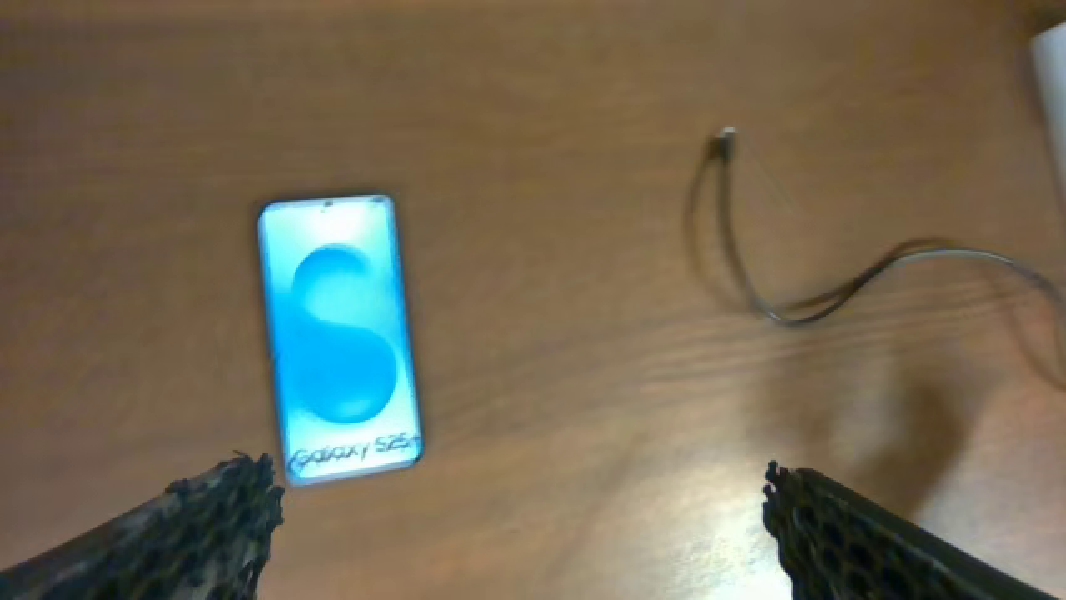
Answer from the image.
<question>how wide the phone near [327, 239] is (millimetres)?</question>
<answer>76 millimetres</answer>
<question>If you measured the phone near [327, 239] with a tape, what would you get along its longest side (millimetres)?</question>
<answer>160 millimetres</answer>
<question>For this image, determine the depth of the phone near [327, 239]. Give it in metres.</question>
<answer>0.313 metres</answer>
